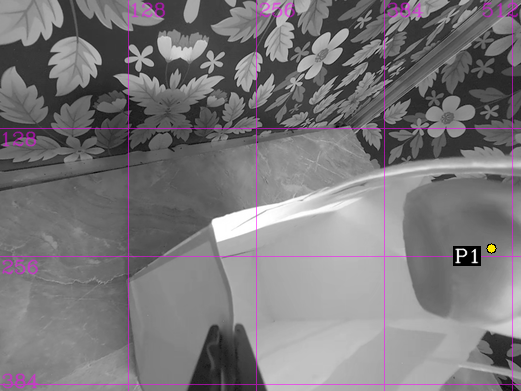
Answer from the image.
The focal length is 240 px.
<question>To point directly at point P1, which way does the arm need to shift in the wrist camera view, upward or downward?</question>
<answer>Shift up.</answer>
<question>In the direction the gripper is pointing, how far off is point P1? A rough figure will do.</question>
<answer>1cm along the approach axis.</answer>
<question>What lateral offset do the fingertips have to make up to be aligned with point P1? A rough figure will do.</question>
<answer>It's 10cm right.</answer>
